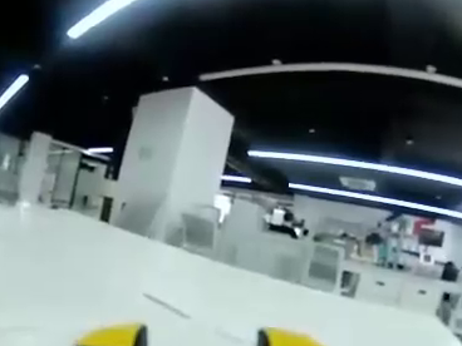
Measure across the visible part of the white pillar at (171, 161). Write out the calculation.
True size ≈ 126.5 cm
Edge pixels: (124, 150), (220, 174)
Apparent size = √((220 - 124)² + (174 - 150)²) = 99 px
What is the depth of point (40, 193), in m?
4.88
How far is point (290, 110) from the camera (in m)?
3.24
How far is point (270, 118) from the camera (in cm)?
354.6
